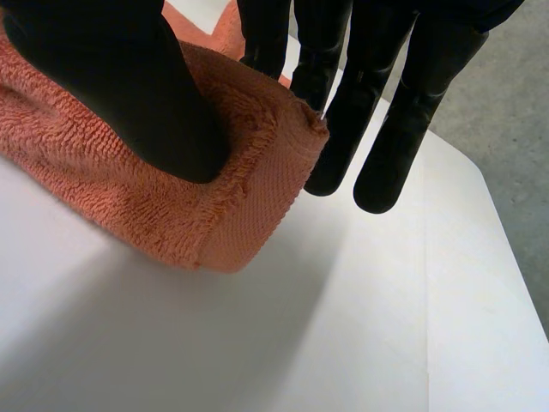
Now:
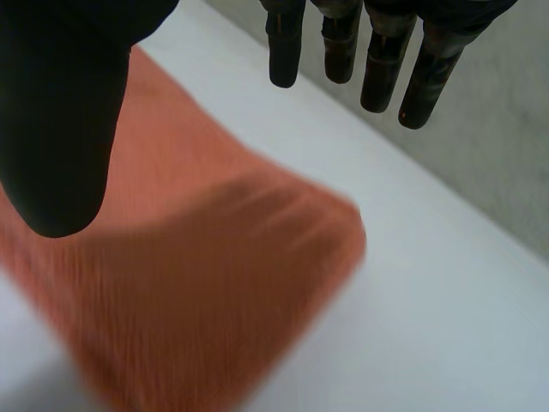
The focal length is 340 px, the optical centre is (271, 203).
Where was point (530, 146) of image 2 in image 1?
out of view
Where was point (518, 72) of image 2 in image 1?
out of view
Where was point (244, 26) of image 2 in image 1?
out of view
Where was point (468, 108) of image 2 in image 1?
out of view
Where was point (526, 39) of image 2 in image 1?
out of view
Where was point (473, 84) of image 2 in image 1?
out of view
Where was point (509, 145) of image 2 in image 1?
out of view
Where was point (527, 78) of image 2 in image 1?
out of view
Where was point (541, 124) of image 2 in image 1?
out of view
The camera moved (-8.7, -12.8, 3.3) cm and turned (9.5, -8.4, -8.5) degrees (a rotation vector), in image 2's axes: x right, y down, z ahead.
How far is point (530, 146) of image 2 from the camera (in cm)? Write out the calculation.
Same point in image 1: out of view, so can't triangulate
Estimated depth ≈ 53.3 cm
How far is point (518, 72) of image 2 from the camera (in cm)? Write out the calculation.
Same point in image 1: out of view, so can't triangulate
Estimated depth ≈ 51.7 cm
